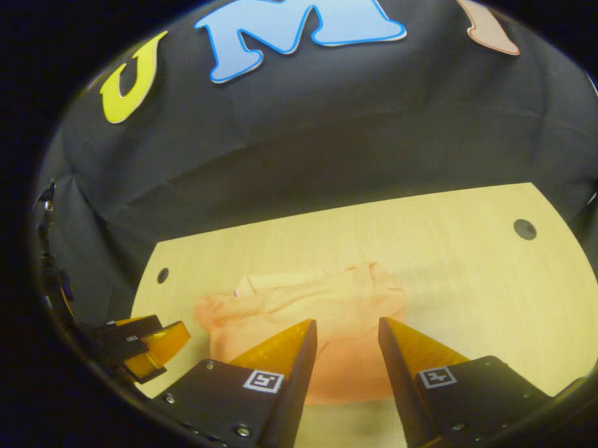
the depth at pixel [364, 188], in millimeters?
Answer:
Somewhere near 419 millimeters.
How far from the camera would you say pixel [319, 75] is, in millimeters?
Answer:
That's 249 millimeters.
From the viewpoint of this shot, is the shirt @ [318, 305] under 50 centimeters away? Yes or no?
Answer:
Yes.
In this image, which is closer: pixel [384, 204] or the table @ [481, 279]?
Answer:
The table @ [481, 279] is the nearer one.
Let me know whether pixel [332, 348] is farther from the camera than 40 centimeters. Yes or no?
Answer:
No.
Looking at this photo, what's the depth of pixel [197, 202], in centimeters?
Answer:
I'd estimate 47.4 centimeters.
